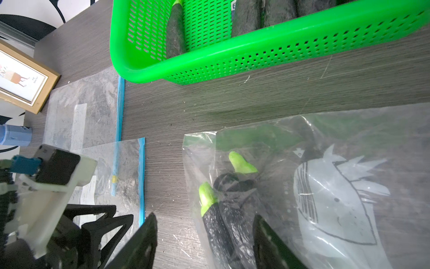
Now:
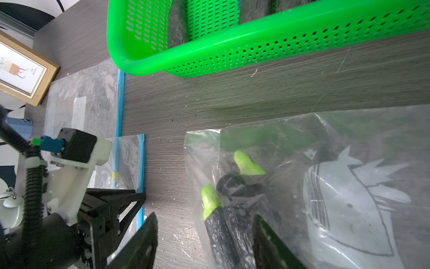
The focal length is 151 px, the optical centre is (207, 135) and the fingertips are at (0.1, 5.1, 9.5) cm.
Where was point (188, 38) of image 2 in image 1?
[185, 48]
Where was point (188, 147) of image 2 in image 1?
[186, 149]
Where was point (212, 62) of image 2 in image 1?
[207, 70]
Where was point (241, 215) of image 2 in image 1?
[236, 208]
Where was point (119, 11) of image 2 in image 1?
[121, 25]
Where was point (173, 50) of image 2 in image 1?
[172, 60]
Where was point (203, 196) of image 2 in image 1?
[201, 193]
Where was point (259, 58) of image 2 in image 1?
[251, 66]
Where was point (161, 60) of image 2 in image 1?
[160, 69]
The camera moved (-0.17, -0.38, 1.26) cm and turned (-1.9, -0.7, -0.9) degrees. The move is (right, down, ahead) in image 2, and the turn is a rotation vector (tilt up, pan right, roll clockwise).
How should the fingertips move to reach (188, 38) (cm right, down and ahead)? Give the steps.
In image 1: (185, 48)
Lens distortion: small
Without the rotation = (185, 48) rotated by (1.9, 0.7, 0.9) degrees = (188, 41)
Disparity in y = 41 − 38 = 3 px, too small to triangulate
Estimated depth ≈ 24.1 cm
Right of the camera ≈ -2.9 cm
Down from the camera ≈ -14.5 cm
Offset = (right, down, depth) − fingertips = (-2.9, -14.5, 24.1) − (0.1, 5.1, 9.5) = (-3.0, -19.6, 14.6) cm
Between the fingers? no
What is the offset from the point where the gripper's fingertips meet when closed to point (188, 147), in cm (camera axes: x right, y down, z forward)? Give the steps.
In image 1: (186, 149)
Lens distortion: small
Without the rotation = (186, 149) rotated by (1.9, 0.7, 0.9) degrees = (188, 144)
Disparity in y = 144 − 147 = -3 px, too small to triangulate
Estimated depth ≈ 23.0 cm
Right of the camera = (x − centre x) × depth / focal length = (188 − 207) × 23.0 / 151 = -2.9 cm
Down from the camera = (y − centre y) × depth / focal length = (147 − 135) × 23.0 / 151 = 1.8 cm
Offset = (right, down, depth) − fingertips = (-2.9, 1.8, 23.0) − (0.1, 5.1, 9.5) = (-3.0, -3.3, 13.5) cm
Between the fingers? no
